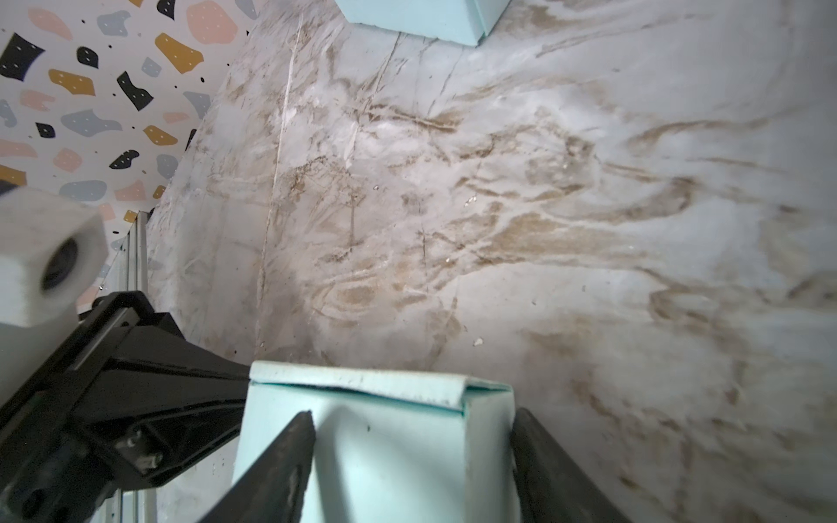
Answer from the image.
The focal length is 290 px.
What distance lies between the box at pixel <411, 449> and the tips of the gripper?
1.7 centimeters
